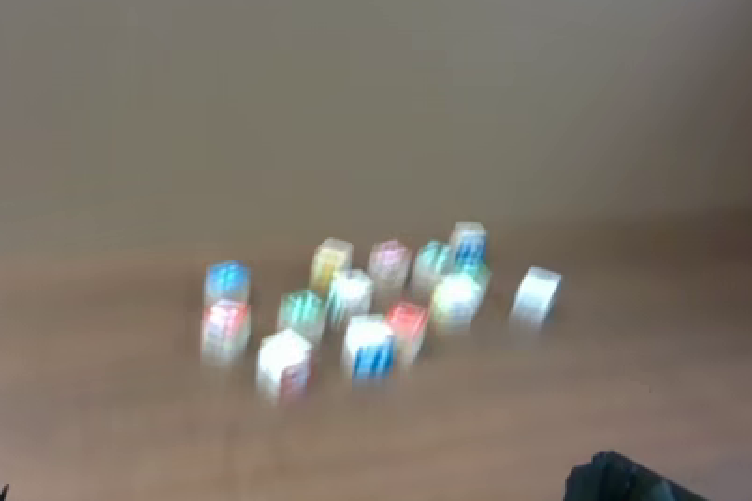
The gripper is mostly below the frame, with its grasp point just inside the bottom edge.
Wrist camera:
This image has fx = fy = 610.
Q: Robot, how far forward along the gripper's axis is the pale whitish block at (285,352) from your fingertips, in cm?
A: Still 31.5 cm.
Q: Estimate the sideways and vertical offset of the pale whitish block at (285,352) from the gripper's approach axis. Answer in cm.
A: Go 0.6 cm left and 18.8 cm down.
